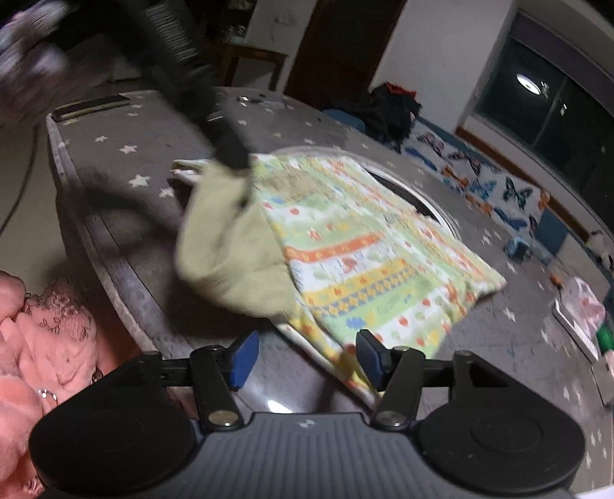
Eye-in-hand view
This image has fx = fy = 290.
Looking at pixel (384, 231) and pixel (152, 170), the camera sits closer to pixel (152, 170).
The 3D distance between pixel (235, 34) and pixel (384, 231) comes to 319.3 cm.
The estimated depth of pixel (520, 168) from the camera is 187.3 cm.
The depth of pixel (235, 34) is 222.7 cm.
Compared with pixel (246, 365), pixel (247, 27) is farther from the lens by 226.8 cm.
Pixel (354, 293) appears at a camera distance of 21.7 cm.
